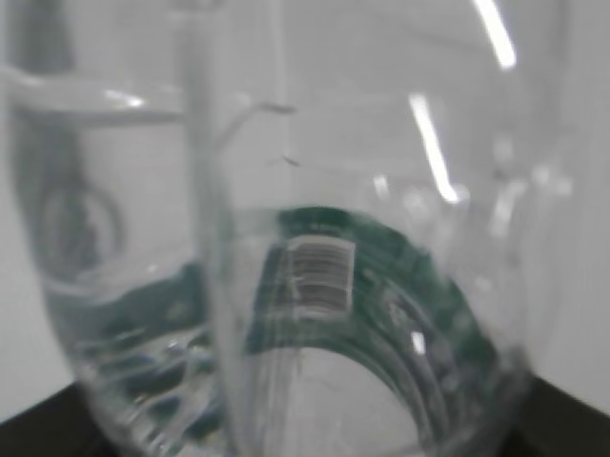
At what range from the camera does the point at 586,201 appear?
0.805 ft

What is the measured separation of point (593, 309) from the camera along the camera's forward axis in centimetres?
23.9

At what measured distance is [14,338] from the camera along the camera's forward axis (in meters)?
0.307

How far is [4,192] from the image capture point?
12.00 inches

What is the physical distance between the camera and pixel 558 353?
0.243m

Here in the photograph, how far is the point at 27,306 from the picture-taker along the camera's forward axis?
31.8 centimetres

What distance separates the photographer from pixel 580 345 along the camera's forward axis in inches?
9.44

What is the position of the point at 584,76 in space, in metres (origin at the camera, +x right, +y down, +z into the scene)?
(0.149, -0.072, 0.253)

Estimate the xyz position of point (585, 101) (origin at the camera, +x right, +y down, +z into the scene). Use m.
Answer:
(0.148, -0.059, 0.252)

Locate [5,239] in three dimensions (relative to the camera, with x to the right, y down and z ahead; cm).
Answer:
(-19.3, 1.8, 30.2)

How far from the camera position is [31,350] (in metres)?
0.320

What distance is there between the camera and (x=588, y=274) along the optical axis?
0.791 feet
